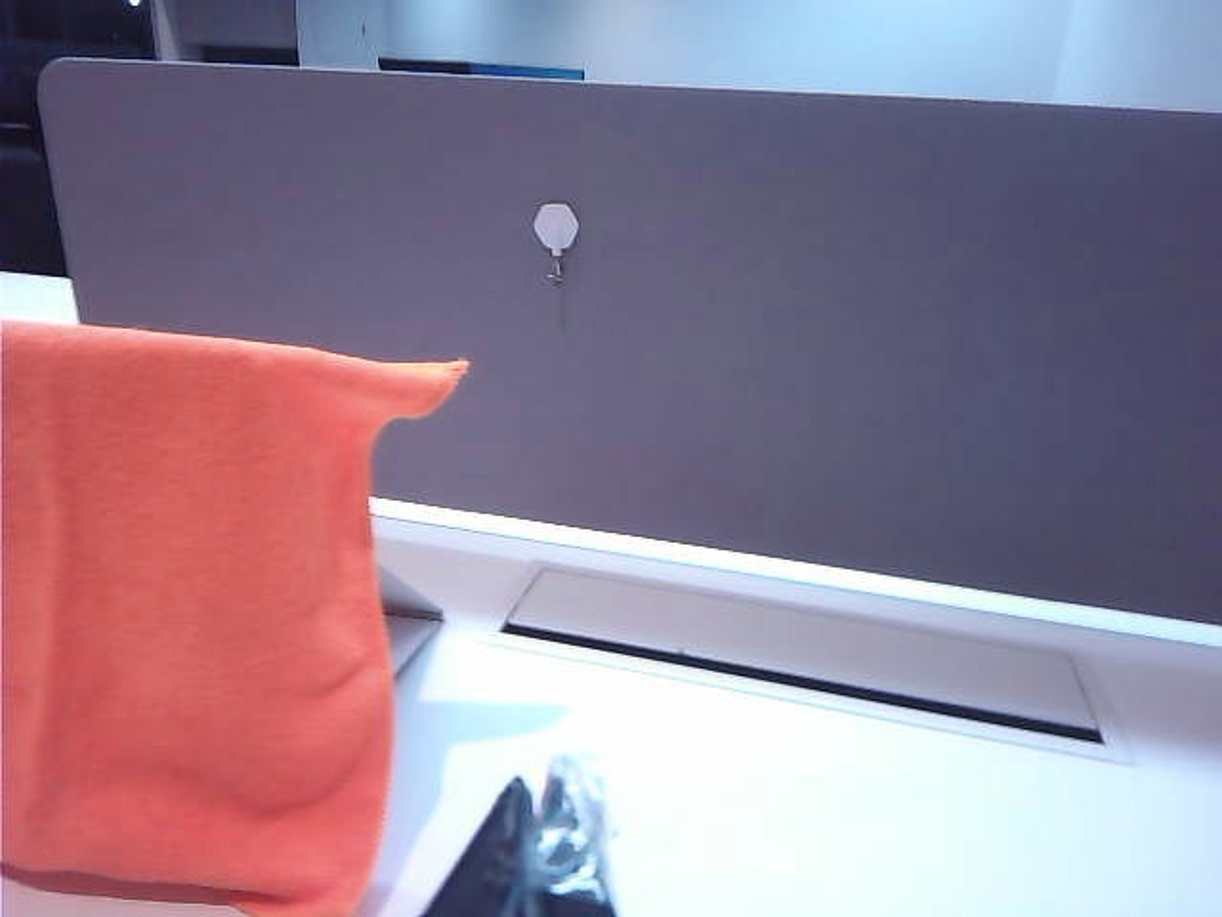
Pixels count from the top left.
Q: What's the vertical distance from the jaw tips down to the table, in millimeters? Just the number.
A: 252
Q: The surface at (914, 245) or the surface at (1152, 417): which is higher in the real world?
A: surface at (914, 245)
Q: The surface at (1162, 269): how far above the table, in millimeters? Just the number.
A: 249
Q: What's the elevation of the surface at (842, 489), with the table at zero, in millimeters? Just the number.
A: 81
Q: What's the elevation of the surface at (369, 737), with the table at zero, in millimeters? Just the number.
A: 63
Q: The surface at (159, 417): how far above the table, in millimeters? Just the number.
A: 205
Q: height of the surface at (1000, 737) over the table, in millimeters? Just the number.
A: 0
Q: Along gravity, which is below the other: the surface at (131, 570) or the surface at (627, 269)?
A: surface at (131, 570)
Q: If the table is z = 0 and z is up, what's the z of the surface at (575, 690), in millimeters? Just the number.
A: 0
